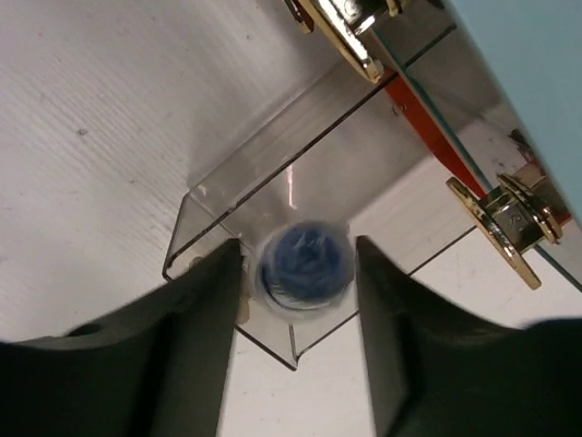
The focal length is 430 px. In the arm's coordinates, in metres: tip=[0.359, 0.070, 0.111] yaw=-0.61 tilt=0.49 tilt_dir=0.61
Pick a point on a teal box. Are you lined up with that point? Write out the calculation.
Teal box: at (551, 57)
Where the gripper would land: (274, 162)
Error right in the image ≈ 0.034 m
Error up in the image ≈ 0.069 m
Image right, in the arm's axes = (cos(yaw), sin(yaw)) = (cos(-0.61), sin(-0.61)) = (0.820, -0.573)
Image up, in the arm's axes = (-sin(yaw), cos(yaw)) = (0.573, 0.820)
Move = error right · image right + error up · image up = 0.034 · (0.820, -0.573) + 0.069 · (0.573, 0.820) = (0.067, 0.037) m
New position = tip + move = (0.359, 0.070) + (0.067, 0.037) = (0.426, 0.107) m
Distance to move = √(0.067² + 0.037²) = 0.077 m
Lined up (within 0.02 m)? 0.077 ≥ 0.02, so no
